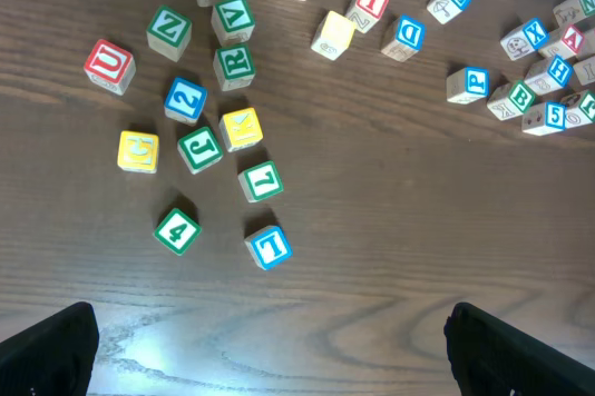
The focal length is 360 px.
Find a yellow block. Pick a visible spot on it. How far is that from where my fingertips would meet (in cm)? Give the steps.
Where the fingertips would meet: at (265, 324), depth ≈ 9.5 cm
Yellow block: at (138, 149), depth ≈ 30.2 cm
Forward = object depth − fingertip depth = 30.2 − 9.5 = 20.7 cm
Right of the fingertips ≈ -10.8 cm
Down from the fingertips ≈ -7.3 cm
Straight-line distance = √(forward² + right² + down²) = √(20.7² + (-10.8)² + (-7.3)²) = 24.5 cm
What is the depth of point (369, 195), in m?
0.387
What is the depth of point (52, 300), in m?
0.307
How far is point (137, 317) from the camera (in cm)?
32.3
